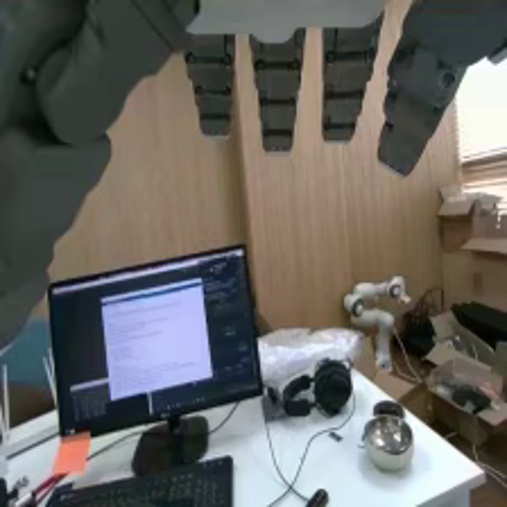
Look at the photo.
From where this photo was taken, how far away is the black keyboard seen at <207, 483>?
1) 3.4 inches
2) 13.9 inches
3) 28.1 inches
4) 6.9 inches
3
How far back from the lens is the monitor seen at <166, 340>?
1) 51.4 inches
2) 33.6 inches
2
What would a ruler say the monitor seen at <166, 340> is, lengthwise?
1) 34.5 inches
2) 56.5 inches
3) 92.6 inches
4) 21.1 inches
4
